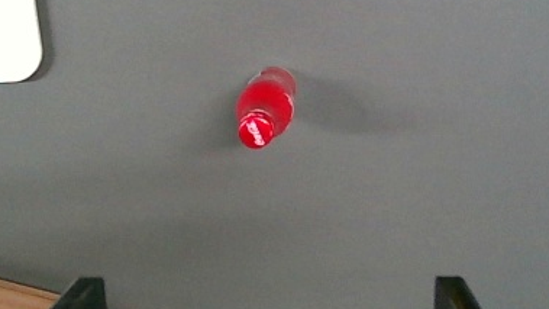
* **range to the coke bottle at column 264, row 106 from gripper tips:** 0.328 metres
